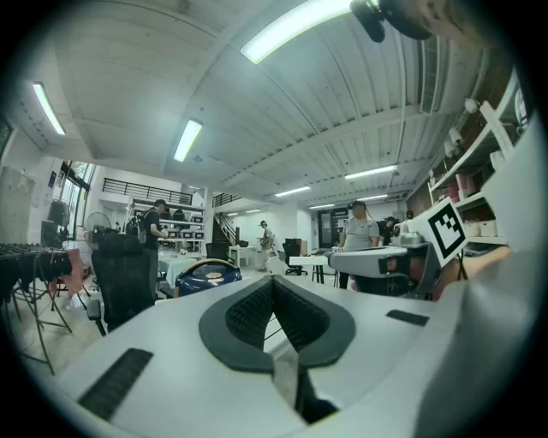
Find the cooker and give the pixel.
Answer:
(208, 275)

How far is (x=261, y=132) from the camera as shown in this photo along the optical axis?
1985 millimetres

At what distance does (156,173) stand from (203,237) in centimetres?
216.3

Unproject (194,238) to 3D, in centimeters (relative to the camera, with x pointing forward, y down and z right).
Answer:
(303.3, 61.9, -201.6)

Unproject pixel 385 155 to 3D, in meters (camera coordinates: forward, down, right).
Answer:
(2.268, -1.375, 2.617)

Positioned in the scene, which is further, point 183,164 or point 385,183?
point 385,183

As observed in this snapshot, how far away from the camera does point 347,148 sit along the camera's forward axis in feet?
7.513

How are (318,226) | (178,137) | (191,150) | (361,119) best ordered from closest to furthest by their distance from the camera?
1. (361,119)
2. (178,137)
3. (191,150)
4. (318,226)

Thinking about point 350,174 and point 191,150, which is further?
point 350,174

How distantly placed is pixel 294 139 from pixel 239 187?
114.07 inches

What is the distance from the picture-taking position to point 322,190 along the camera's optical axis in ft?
15.714

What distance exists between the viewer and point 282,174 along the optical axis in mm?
3570

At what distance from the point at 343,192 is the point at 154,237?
5978mm

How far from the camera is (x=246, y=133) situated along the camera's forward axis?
198.3cm

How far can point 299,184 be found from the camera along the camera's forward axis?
14.077 ft

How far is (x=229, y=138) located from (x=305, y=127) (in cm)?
134.5

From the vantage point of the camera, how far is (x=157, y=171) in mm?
2621

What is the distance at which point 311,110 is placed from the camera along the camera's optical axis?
1.521 meters
